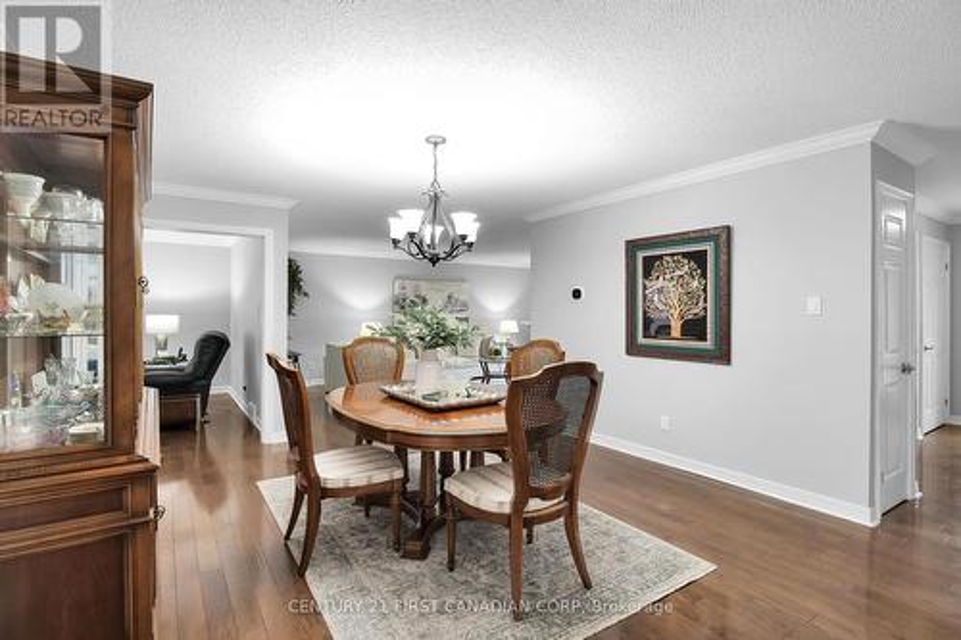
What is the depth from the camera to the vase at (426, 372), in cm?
279.5
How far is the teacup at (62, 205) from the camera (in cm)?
140.6
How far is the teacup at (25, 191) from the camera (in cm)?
135.5
